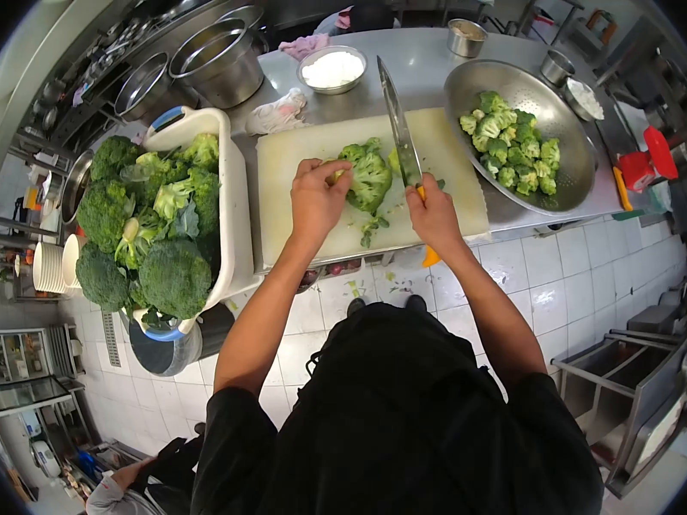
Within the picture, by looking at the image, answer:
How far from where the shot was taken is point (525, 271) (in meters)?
1.298

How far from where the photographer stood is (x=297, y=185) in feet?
1.148

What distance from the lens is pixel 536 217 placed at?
19.96 inches

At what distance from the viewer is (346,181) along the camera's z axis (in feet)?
1.230

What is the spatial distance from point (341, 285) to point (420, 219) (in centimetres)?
103.1

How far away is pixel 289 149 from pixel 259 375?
0.447 meters

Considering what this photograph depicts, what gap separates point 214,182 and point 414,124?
41.1cm

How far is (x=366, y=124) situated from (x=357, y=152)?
0.614 feet

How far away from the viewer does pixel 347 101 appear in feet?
1.966

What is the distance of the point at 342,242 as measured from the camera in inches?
20.39

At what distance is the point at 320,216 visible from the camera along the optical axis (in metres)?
0.342

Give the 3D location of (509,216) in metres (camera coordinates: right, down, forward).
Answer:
(0.388, -0.098, 0.524)

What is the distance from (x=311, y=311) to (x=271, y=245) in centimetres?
92.7

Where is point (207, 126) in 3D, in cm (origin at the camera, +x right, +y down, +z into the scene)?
(-28.0, -27.1, 44.3)

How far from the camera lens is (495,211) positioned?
521 mm

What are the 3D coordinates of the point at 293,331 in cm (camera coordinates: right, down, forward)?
(-27.7, 41.0, 140.5)

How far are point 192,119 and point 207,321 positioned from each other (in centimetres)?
97.0

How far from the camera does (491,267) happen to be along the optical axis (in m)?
1.295
